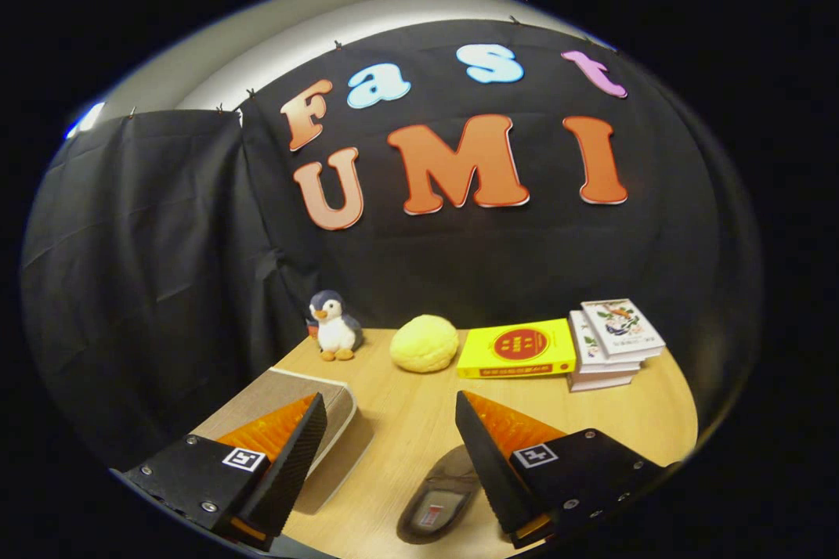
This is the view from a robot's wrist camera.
the yellow bun-shaped toy at x=424, y=341 measured width:
165 mm
more remote of the yellow bun-shaped toy at x=424, y=341 and the penguin at x=341, y=335:
The penguin
distance between the penguin at x=341, y=335 and the box at x=526, y=349:
502 mm
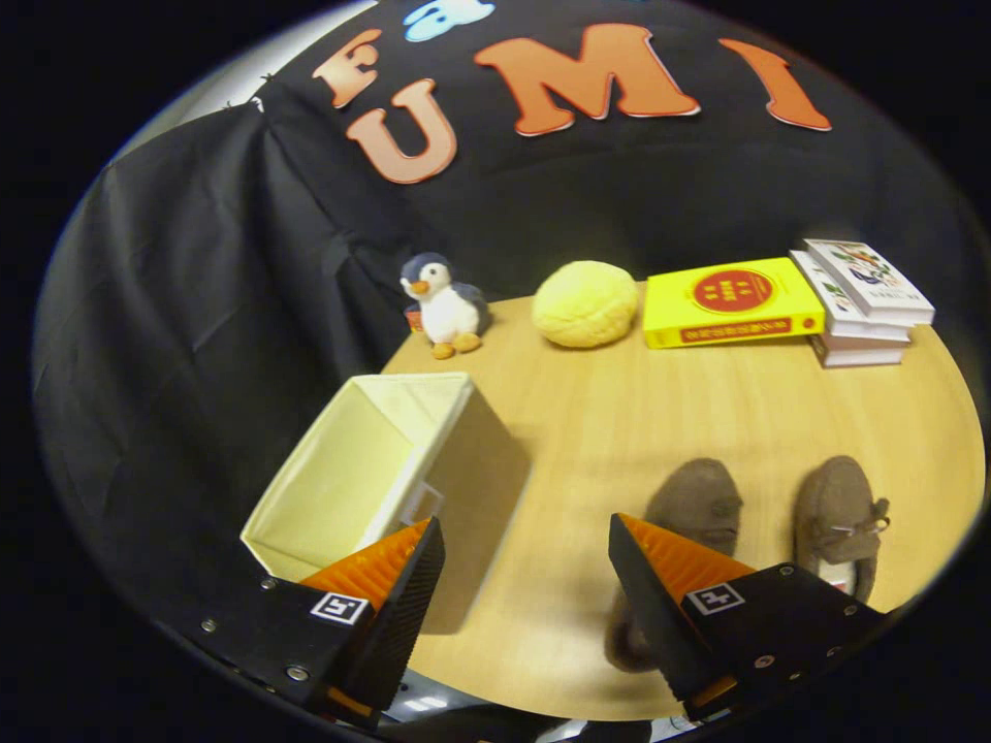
the yellow bun-shaped cushion at x=583, y=305 measured width:
160 mm
more remote of the toy penguin at x=455, y=311 and the yellow bun-shaped cushion at x=583, y=305:
The toy penguin
distance between the toy penguin at x=455, y=311 and the yellow book at x=744, y=300:
496 mm
